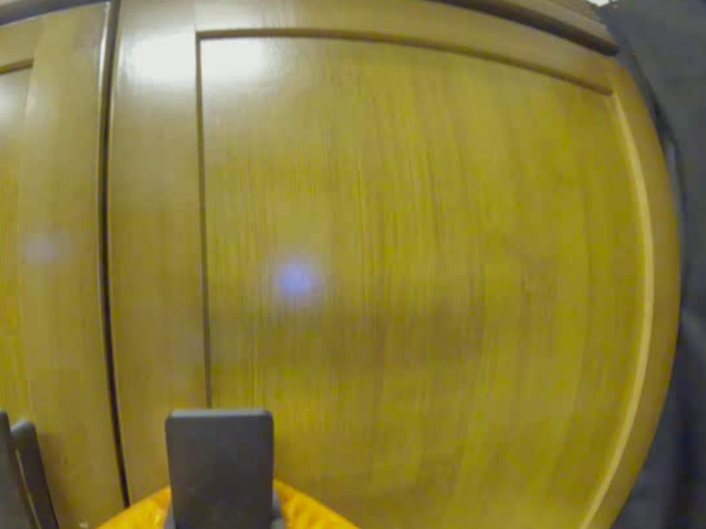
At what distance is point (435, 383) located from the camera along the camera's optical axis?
159mm

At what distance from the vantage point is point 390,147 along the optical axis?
0.518 feet

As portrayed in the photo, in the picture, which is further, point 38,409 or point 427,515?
point 427,515

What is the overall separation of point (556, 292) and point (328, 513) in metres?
0.140

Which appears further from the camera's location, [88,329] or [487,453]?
[487,453]

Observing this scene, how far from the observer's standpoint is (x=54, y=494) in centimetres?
10.8

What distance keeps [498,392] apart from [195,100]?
17.9 cm

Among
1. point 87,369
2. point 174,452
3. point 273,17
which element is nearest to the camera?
point 174,452

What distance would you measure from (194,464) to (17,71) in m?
0.189

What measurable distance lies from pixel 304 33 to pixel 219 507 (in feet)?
0.649

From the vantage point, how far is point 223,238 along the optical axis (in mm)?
139

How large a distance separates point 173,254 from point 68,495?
4.61 inches

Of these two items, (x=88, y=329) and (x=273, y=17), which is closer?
(x=88, y=329)

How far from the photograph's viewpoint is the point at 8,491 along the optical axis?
79 mm

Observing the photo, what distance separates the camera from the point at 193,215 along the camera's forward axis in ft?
0.447

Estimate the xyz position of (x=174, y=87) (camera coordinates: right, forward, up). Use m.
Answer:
(-0.061, 0.137, 0.079)

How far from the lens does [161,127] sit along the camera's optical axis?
5.30 inches

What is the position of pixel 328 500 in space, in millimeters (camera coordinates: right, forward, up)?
(-3, 147, -108)

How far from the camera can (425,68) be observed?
16.5 centimetres

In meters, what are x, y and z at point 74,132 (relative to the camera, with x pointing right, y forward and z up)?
(-0.096, 0.123, 0.060)

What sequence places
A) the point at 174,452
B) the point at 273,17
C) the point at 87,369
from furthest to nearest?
the point at 273,17
the point at 87,369
the point at 174,452

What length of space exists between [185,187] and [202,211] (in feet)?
0.038

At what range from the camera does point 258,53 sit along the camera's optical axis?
147 millimetres
